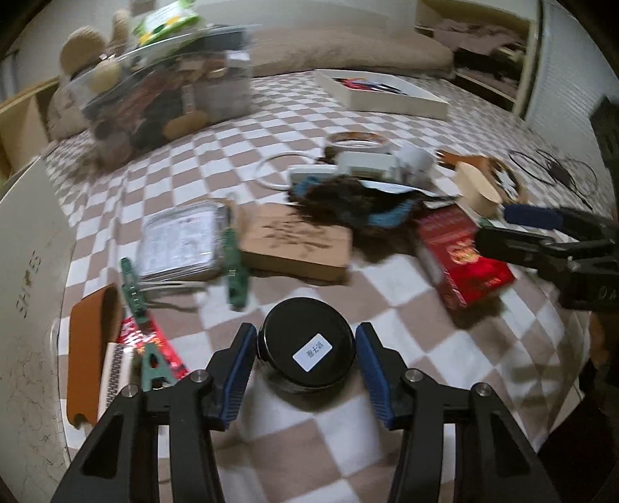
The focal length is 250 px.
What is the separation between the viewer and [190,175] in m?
0.271

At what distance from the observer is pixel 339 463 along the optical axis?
0.086m

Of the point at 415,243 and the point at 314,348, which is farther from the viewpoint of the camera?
the point at 415,243

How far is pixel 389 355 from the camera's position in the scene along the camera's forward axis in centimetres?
8.6

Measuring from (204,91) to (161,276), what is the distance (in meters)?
0.385

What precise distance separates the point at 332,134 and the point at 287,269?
0.785ft

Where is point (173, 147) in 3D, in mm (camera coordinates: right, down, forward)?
(-231, -183, 347)

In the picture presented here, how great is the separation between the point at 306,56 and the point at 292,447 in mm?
1061

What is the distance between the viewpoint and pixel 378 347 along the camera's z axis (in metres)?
0.092

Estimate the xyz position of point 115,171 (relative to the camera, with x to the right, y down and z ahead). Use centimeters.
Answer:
(-33.2, -14.5, 30.8)

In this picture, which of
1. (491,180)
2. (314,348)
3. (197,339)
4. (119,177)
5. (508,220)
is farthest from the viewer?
(119,177)

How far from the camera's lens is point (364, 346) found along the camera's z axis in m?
0.098

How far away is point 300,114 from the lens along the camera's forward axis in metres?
0.410

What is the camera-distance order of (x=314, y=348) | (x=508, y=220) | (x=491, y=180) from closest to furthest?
(x=314, y=348) < (x=508, y=220) < (x=491, y=180)

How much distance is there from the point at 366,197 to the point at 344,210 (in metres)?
0.020

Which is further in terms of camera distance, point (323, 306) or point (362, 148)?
point (362, 148)

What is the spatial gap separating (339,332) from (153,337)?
121 mm

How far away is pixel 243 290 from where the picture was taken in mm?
156

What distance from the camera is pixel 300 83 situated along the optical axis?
615 millimetres

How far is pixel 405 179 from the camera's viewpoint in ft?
0.768

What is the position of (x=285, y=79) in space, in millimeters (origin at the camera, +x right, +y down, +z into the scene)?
(-74, -565, 653)

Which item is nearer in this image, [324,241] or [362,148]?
[324,241]

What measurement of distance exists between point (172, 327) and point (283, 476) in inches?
4.54
